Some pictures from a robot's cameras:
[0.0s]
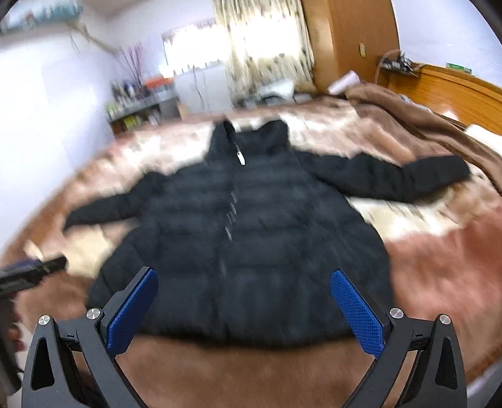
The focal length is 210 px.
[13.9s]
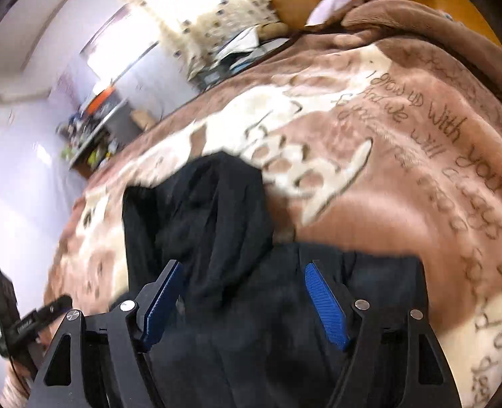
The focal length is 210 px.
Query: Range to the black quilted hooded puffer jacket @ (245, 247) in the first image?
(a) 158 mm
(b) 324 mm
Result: b
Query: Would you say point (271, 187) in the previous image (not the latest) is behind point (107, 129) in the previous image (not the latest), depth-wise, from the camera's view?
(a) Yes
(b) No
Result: b
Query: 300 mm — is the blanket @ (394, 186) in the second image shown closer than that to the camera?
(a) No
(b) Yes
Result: b
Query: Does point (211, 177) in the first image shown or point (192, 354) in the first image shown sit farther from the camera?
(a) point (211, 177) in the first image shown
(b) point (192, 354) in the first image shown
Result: a
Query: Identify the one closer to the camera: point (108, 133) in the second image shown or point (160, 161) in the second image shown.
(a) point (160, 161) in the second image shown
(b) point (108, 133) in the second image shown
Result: a
